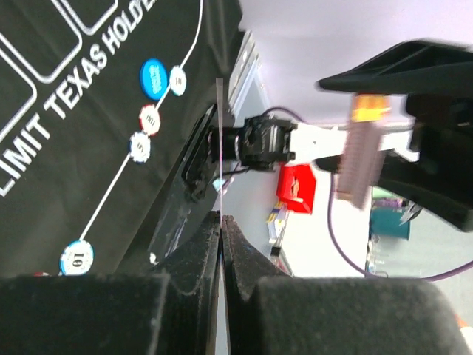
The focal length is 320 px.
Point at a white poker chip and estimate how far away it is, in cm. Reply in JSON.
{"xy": [77, 257], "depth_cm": 33.7}
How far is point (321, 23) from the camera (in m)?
0.637
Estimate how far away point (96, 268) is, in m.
0.361
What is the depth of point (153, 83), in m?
0.427
